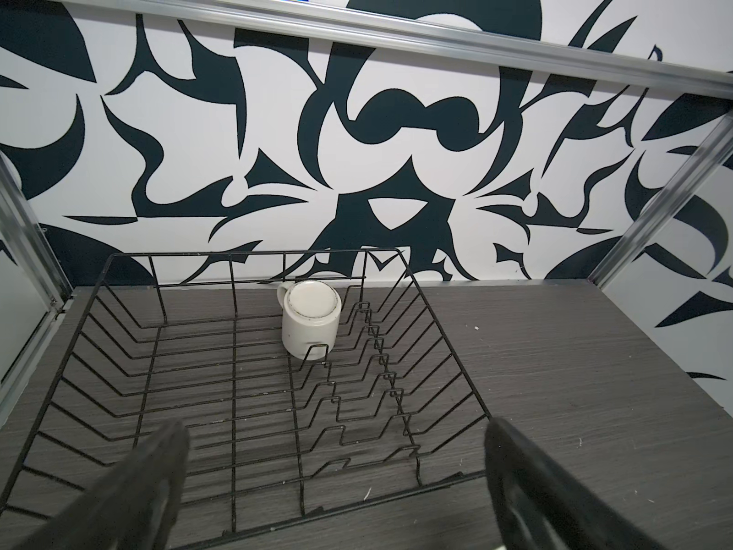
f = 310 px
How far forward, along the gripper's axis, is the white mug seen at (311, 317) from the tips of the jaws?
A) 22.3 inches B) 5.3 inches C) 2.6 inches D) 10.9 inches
D
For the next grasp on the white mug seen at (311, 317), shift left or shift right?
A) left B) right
A
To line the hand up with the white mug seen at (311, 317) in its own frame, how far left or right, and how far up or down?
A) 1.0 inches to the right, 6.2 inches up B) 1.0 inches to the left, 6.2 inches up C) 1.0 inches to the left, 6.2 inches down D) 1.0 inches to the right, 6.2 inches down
C
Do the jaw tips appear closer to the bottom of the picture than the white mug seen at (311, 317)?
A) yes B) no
A
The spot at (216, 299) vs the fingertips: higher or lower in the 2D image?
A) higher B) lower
A
